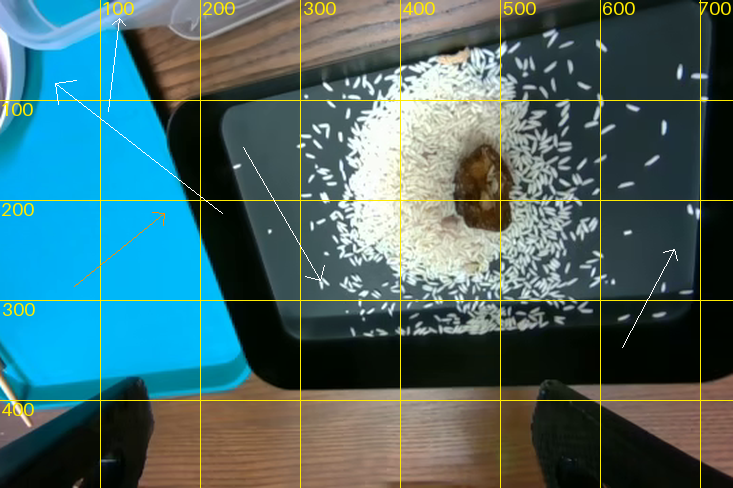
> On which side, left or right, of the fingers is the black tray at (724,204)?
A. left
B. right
B. right
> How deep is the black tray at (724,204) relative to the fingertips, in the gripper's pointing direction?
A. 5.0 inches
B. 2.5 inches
A. 5.0 inches
